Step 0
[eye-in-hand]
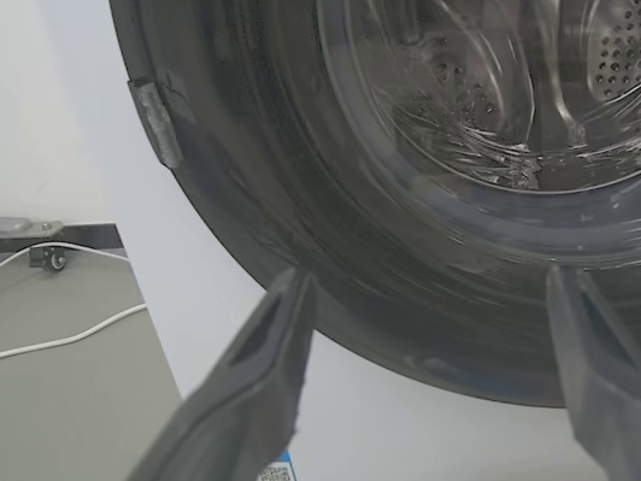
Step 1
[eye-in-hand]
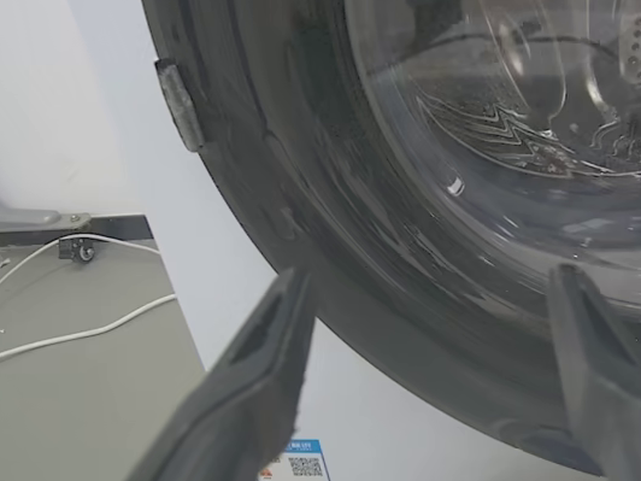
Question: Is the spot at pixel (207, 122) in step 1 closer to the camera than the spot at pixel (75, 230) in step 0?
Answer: Yes

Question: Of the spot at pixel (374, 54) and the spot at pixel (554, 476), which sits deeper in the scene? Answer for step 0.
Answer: spot at pixel (554, 476)

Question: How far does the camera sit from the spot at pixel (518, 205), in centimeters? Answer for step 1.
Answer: 37.4

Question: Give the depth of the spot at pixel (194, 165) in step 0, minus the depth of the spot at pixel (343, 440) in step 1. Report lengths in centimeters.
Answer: -15.0

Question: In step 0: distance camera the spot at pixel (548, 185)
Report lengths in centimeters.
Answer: 38.9

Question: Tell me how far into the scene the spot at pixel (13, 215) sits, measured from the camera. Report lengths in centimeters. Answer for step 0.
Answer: 119.4

